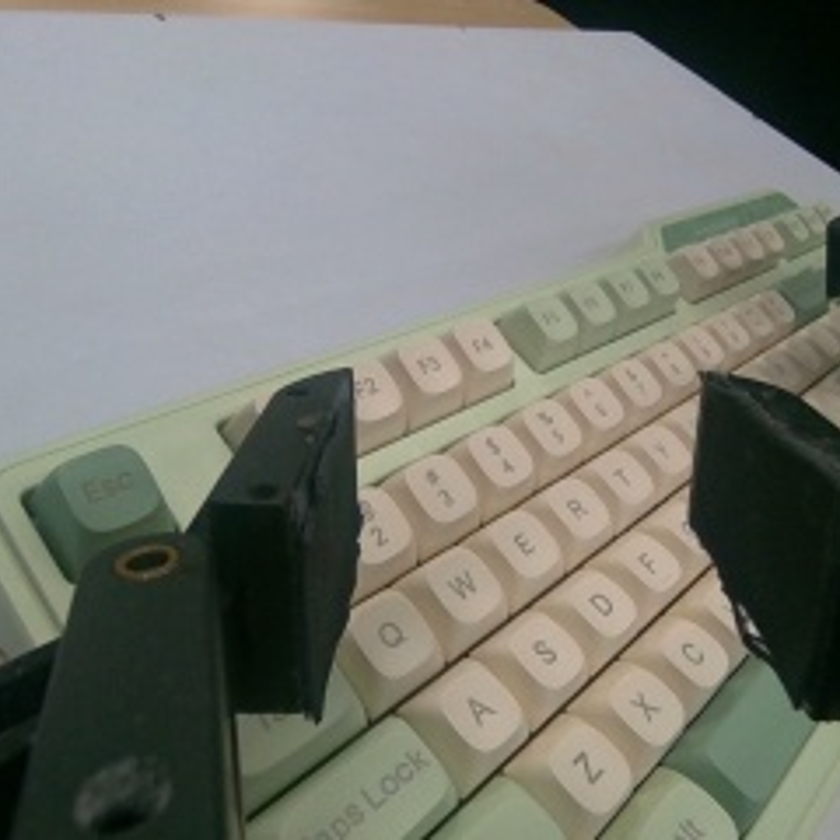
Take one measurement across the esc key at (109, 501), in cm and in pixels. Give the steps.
Physical size ≈ 1.9 cm
Edge pixels: (43, 536), (152, 480)
Size in pixels = √((152 − 43)² + (536 − 480)²) = 123 px
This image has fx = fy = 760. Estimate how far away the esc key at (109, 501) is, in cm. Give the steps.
Distance = focal length × physical size ÷ size in pixels = 760 × 1.9 ÷ 123 = 11.7 cm
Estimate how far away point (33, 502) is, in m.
0.13
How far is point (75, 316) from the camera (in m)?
0.20
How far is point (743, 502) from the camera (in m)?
0.09
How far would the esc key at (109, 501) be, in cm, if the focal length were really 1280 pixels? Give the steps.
Distance = focal length × physical size ÷ size in pixels = 1280 × 1.9 ÷ 123 = 19.8 cm
